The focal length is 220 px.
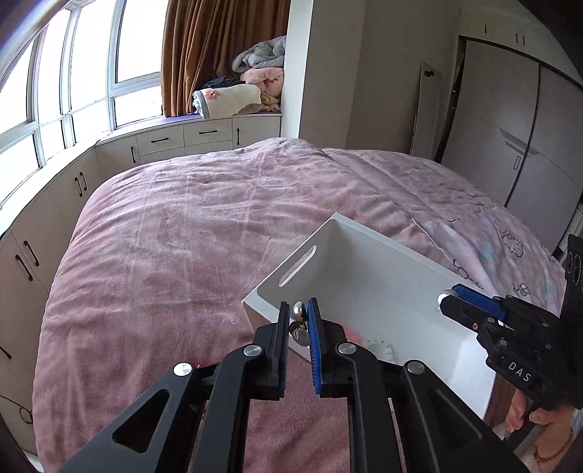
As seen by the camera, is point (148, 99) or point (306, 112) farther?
point (148, 99)

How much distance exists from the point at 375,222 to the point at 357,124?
144.2cm

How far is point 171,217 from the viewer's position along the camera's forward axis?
42.4 centimetres

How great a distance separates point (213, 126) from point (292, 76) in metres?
0.645

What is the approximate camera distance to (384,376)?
6.8 centimetres

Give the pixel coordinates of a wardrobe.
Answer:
[510, 146]

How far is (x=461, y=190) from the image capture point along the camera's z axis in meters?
0.826

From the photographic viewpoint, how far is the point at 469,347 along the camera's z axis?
0.781 feet

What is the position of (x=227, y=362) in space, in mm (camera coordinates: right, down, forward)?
(-23, 40, 70)

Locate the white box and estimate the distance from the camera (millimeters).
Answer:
(364, 262), 318 millimeters

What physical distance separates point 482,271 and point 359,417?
48.9 centimetres

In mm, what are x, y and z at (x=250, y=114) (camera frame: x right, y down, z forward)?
(-311, -981, 1374)

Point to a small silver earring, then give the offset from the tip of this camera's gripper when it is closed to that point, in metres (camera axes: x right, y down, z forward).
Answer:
(300, 328), offset (0.003, 0.005, -0.020)

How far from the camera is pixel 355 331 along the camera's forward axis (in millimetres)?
293

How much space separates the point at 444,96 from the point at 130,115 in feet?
10.241

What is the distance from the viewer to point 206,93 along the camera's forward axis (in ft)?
3.801

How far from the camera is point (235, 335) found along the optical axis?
27.2 centimetres

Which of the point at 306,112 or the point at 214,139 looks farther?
the point at 214,139

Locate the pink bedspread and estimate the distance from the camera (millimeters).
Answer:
[182,237], 389 millimeters

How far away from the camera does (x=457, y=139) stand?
169.1 cm

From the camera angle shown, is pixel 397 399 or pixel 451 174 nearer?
pixel 397 399
